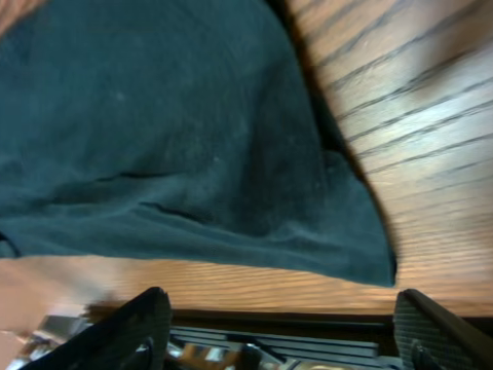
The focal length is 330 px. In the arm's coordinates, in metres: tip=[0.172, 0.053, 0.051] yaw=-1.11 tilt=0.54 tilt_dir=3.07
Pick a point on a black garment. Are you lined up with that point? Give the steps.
Black garment: pixel (148, 145)
Where the gripper would land: (326, 158)
Gap right in the picture ≈ -0.084 m
Gap up in the picture ≈ -0.014 m (as if seen from straight overhead; perspective puts the point's pixel above the landing spot)
Picture right, in the arm's axes = (cos(yaw), sin(yaw)) = (cos(-1.11), sin(-1.11)) = (0.445, -0.896)
Picture up, in the arm's axes = (-sin(yaw), cos(yaw)) = (0.896, 0.445)
Move = gap right × picture right + gap up × picture up = -0.084 × (0.445, -0.896) + (-0.014) × (0.896, 0.445) = (-0.050, 0.069) m
New position = tip + move = (0.172, 0.053) + (-0.050, 0.069) = (0.122, 0.122) m
Distance to move = √((-0.050)² + 0.069²) = 0.085 m
Lined up (within 0.02 m)? 0.085 ≥ 0.02, so no
